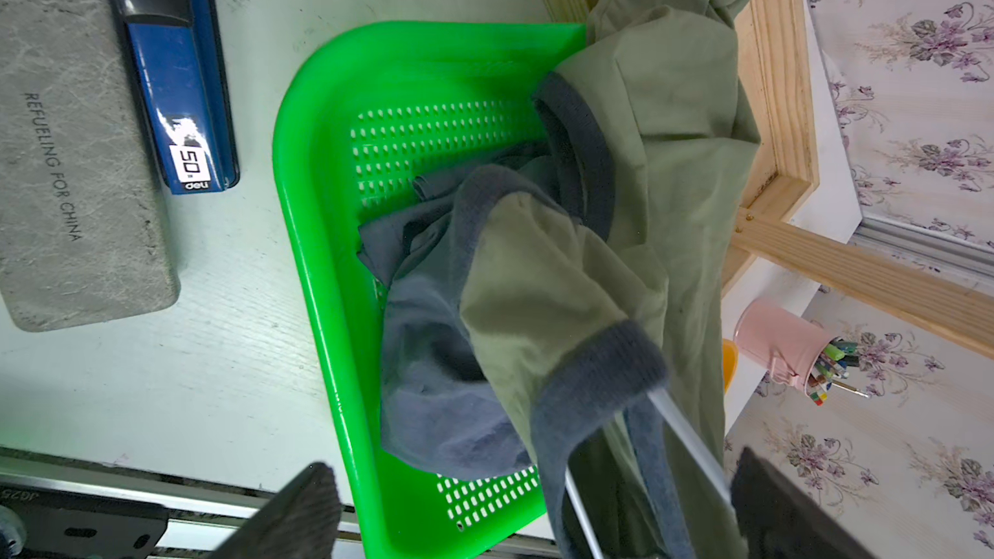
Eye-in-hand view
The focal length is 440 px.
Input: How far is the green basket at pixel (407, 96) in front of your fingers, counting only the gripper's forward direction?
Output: 25.4 centimeters
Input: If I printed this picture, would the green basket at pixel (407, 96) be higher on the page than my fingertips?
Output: yes
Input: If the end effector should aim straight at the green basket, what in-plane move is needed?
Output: left 9.4 centimeters / up 3.1 centimeters
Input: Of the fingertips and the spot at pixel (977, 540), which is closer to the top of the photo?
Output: the fingertips
